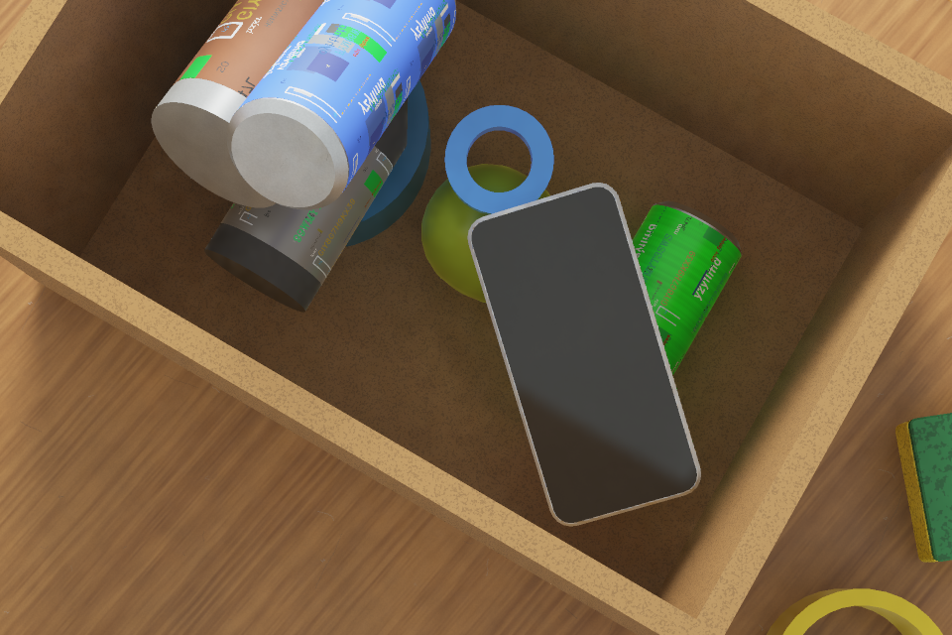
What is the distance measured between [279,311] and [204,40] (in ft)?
0.49

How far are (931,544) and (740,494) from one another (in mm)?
146

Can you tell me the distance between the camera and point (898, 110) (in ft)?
2.54

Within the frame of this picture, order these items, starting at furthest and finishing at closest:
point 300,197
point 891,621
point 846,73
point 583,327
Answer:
point 891,621
point 583,327
point 846,73
point 300,197

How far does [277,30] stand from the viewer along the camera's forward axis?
2.627 ft

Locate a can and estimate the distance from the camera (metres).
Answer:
(334,96), 0.708 metres

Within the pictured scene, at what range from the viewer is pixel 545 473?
0.87 metres

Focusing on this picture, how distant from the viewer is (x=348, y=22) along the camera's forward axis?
29.19 inches

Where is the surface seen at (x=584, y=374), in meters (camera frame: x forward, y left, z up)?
(0.861, -0.052, -0.027)

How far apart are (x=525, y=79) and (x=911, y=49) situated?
0.21 meters

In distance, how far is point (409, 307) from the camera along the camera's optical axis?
954 millimetres

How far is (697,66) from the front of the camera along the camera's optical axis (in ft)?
2.83

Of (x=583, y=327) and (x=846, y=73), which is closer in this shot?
(x=846, y=73)

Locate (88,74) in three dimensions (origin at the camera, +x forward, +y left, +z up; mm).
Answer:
(825, 179, 112)

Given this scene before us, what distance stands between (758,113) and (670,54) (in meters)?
0.05

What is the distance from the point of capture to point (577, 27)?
90.8cm

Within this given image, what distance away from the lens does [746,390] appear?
3.106 feet

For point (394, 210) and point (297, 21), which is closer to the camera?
point (297, 21)
